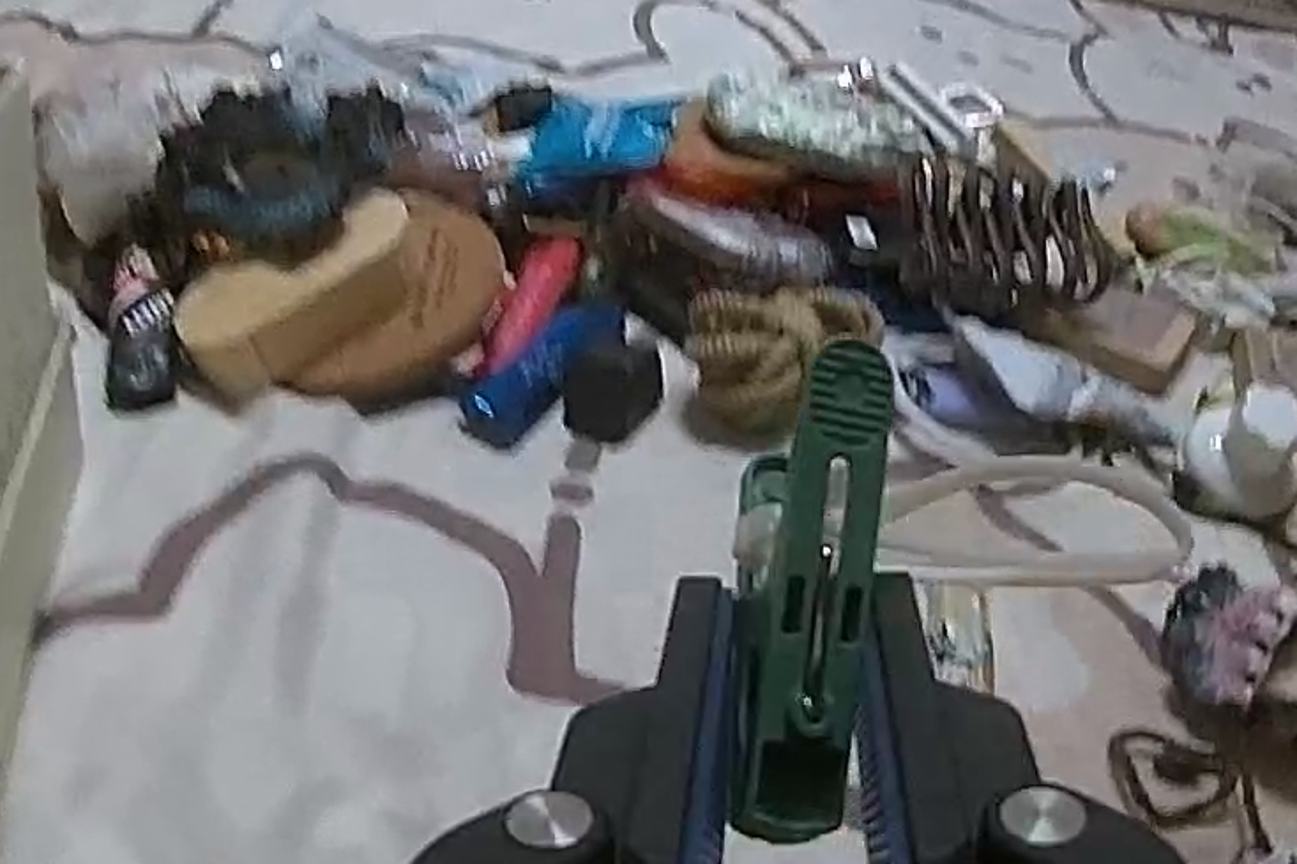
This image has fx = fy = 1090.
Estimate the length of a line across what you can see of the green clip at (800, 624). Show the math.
True size: about 5.4 cm
Edge pixels: (780, 842), (826, 346)
Size in the image = sqrt((826 - 780)^2 + (842 - 346)^2) = 498 px
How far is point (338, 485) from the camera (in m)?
0.30
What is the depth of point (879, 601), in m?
0.11
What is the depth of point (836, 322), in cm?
39.2
